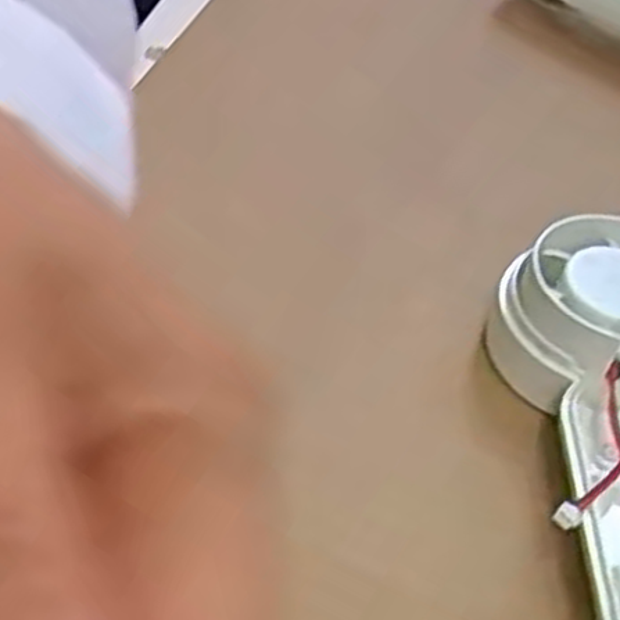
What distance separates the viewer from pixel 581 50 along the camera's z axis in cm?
35.2

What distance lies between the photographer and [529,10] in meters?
0.368

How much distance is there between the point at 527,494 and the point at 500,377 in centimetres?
3.3

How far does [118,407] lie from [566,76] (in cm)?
26.9

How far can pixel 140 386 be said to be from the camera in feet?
0.386

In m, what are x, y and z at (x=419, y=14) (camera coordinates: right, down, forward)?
(0.039, -0.108, 0.367)

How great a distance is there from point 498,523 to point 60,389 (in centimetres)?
13.4

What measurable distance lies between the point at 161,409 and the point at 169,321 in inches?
0.43

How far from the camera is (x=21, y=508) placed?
4.17 inches

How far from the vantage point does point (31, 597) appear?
0.335 feet

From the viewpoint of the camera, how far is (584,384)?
0.761 ft

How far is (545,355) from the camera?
0.233 meters

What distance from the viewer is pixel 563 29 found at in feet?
1.187

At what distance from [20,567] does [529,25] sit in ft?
1.007

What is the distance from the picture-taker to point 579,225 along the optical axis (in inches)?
9.83

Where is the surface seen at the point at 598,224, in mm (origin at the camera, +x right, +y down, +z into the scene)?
(70, -21, 250)

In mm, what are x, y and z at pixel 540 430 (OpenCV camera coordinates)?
(54, 29, 240)
